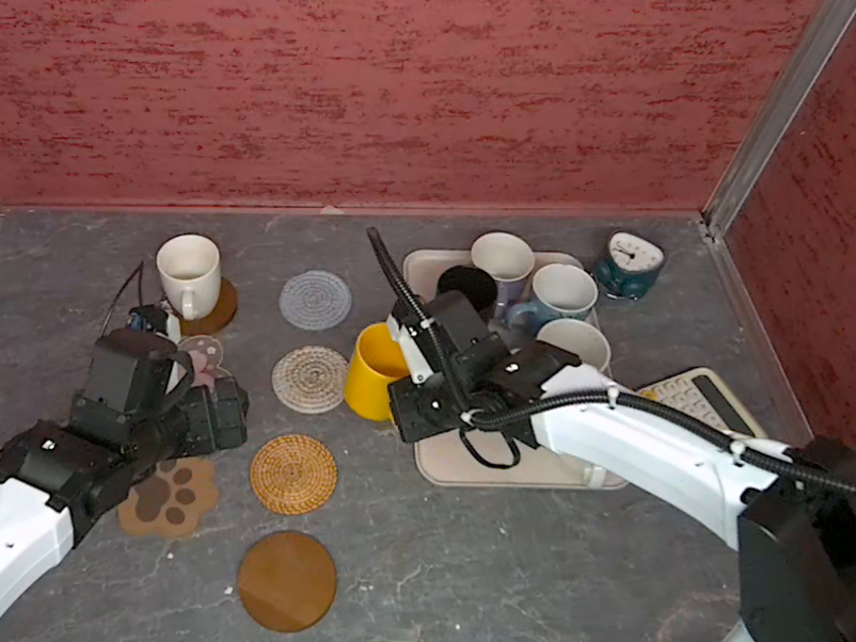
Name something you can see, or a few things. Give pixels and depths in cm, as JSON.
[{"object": "brown wooden round coaster", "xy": [288, 581], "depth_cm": 87.1}, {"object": "white mug with handle", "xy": [189, 265], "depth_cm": 107.0}, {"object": "teal cat mug", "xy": [629, 269], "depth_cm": 111.3}]
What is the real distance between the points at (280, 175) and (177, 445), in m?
0.605
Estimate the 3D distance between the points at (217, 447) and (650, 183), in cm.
86.2
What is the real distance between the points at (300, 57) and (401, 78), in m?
0.144
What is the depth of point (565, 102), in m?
1.101
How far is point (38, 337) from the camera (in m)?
1.088
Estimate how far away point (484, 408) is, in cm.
64.7
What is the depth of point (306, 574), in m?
0.873
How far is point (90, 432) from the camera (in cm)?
61.5
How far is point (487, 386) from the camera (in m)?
0.650
